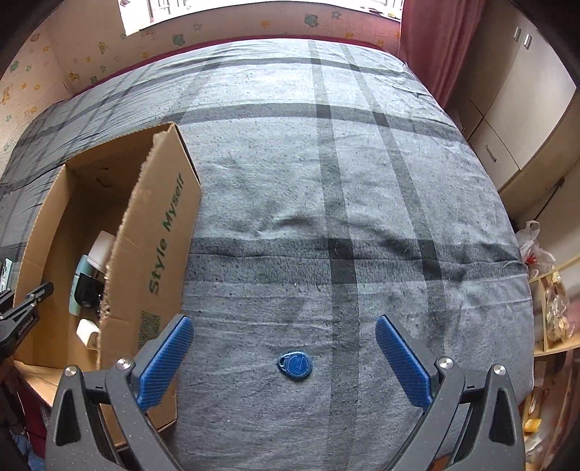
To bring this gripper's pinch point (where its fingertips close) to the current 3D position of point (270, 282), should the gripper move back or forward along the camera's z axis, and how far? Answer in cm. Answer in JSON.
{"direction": "forward", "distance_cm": 10.4}

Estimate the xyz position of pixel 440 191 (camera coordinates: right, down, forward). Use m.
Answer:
(0.244, -0.095, 0.284)

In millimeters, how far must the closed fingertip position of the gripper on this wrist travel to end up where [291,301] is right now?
96

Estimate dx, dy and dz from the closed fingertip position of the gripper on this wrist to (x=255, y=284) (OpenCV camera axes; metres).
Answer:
(-0.033, -0.002, 0.103)

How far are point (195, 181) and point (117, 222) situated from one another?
0.479 ft

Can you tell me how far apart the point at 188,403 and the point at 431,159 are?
503 millimetres

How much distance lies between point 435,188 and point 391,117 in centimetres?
19.2

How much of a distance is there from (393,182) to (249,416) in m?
0.345

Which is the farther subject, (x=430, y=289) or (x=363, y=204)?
(x=363, y=204)

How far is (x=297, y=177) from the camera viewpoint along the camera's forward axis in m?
0.288

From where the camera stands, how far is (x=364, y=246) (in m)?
0.248

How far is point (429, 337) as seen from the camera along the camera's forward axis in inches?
7.88

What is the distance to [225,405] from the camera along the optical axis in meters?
0.177

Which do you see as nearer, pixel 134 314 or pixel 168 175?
pixel 134 314

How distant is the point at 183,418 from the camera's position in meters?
0.166

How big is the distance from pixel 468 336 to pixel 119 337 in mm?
356

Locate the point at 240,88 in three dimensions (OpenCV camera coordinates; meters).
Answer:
(-0.103, -0.372, 0.403)

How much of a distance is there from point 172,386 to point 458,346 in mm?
325

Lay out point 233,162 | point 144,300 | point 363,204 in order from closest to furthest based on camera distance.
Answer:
point 144,300
point 363,204
point 233,162

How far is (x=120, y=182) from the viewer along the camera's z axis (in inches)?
9.76

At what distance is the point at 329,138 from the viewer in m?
0.325

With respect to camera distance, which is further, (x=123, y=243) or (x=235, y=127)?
(x=235, y=127)

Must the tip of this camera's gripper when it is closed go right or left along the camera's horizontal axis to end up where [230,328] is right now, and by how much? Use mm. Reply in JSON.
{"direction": "left", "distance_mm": 58}

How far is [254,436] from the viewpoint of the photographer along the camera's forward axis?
0.536 ft

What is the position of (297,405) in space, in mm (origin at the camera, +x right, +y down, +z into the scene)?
(11, 149, 179)

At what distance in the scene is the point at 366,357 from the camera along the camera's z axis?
197 mm

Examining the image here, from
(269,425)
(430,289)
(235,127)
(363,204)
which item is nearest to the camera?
(269,425)
